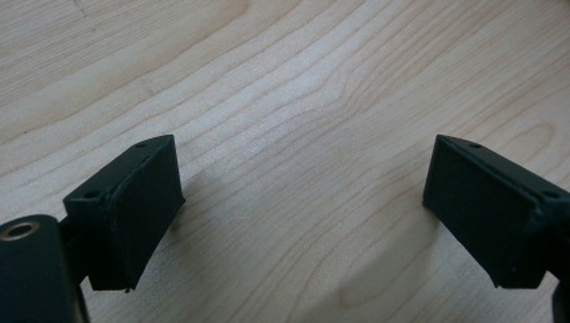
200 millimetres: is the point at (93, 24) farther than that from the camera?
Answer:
no
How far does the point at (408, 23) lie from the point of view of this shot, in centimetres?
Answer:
14 centimetres
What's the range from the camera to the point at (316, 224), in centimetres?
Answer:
10 centimetres
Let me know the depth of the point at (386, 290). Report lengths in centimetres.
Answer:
9 centimetres
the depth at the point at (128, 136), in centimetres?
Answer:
11 centimetres
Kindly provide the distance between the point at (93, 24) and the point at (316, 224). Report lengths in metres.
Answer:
0.13 metres
